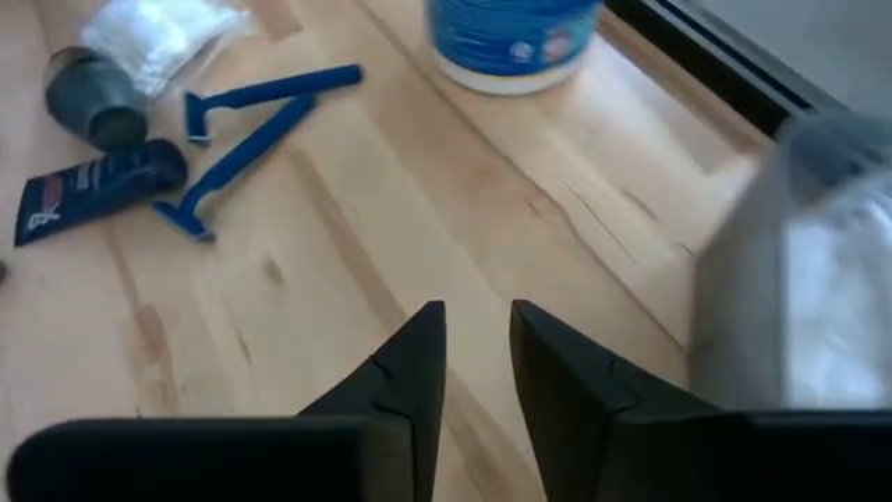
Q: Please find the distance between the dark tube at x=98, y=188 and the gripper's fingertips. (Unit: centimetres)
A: Approx. 24.8 cm.
